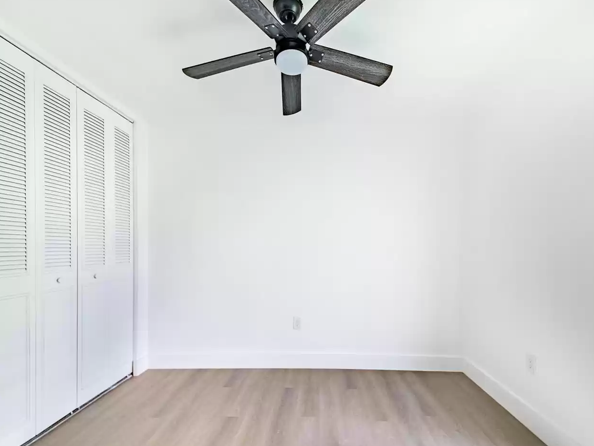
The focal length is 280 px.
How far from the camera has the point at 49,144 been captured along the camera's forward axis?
193 centimetres

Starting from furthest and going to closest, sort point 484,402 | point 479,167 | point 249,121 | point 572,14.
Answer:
point 249,121 > point 479,167 > point 484,402 > point 572,14

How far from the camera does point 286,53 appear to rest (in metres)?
1.40

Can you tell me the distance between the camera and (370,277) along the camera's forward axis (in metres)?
2.56

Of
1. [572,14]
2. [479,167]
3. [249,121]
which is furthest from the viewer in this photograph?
[249,121]

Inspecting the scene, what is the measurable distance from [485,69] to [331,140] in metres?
1.28

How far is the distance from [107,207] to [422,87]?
2571 mm

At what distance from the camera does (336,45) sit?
66.8 inches

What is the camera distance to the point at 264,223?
8.86 feet

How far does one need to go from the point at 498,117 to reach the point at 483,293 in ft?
4.46

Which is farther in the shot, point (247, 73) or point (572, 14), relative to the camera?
point (247, 73)

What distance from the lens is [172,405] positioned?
2.04m

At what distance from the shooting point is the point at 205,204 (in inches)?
109

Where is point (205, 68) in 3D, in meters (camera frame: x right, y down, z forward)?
(-0.46, -0.81, 1.59)

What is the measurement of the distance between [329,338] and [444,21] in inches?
96.1

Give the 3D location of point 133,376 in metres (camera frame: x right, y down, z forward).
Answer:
(-1.37, 1.31, 2.53)

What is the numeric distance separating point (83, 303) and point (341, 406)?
1.92m

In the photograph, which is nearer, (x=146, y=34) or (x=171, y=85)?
(x=146, y=34)

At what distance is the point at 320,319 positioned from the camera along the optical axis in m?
2.59

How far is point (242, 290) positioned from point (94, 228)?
1.22m

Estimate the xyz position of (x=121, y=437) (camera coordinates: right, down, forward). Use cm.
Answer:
(-100, 125, 172)

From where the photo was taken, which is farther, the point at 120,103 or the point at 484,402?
the point at 120,103

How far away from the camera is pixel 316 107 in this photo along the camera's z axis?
2480 millimetres
